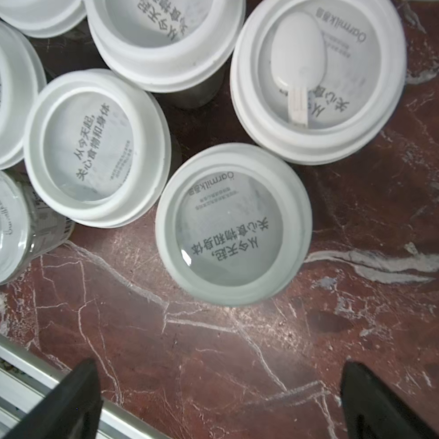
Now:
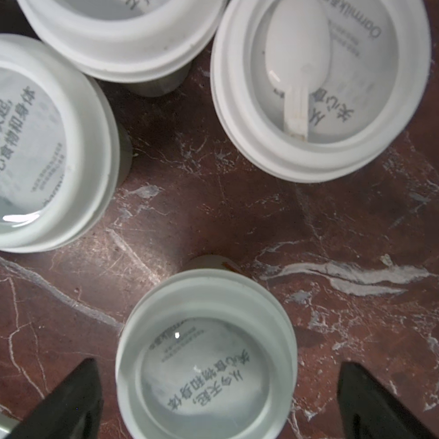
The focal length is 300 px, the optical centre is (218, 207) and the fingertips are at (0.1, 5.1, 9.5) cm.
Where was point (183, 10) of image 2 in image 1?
[207, 34]
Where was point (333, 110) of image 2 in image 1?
[331, 103]
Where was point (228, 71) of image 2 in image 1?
[241, 78]
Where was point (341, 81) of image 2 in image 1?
[337, 79]
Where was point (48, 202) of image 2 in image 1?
[121, 185]
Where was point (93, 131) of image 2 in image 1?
[151, 128]
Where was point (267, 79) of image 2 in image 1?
[274, 82]
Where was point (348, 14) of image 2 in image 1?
[337, 25]
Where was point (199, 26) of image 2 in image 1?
[220, 46]
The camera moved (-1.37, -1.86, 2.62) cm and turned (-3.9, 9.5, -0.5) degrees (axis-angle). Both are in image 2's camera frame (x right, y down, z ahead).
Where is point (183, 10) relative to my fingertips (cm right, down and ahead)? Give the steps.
Same point in image 1: (207, 34)
Lens distortion: small
With the camera's turn undone = (207, 34) rotated by (3.9, -9.5, 0.5) degrees = (157, 1)
Parallax in x = 157 - 183 = -26 px
Pixels from centre = 157 - 218 = -61 px
Depth = (focal length * move right - pixels from centre * move ahead) / parallax = (300 * (-1.37) - (-61) * 2.62) / (-26) = (-411 - (-159.82)) / (-26) = -251.18 / (-26) = 9.7 cm
Right of the camera ~ -1.1 cm
Down from the camera ~ -5.9 cm
Offset = (right, down, depth) - fingertips = (-1.1, -5.9, 9.7) - (0.1, 5.1, 9.5) = (-1.2, -11.0, 0.2) cm
Is that point where the fingertips would close? no
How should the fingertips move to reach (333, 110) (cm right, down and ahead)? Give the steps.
Same point in image 1: (331, 103)
Lens distortion: small
With the camera's turn undone = (331, 103) rotated by (3.9, -9.5, 0.5) degrees = (280, 86)
Parallax in x = 280 - 333 = -53 px
Pixels from centre = 280 - 218 = 62 px
Depth = (focal length * move right - pixels from centre * move ahead) / parallax = (300 * (-1.37) - 62 * 2.62) / (-53) = (-411 - 162.44) / (-53) = -573.44 / (-53) = 10.8 cm
Right of the camera ~ 4.2 cm
Down from the camera ~ -3.2 cm
Offset = (right, down, depth) - fingertips = (4.2, -3.2, 10.8) - (0.1, 5.1, 9.5) = (4.1, -8.3, 1.3) cm
Is that point where the fingertips would close? no
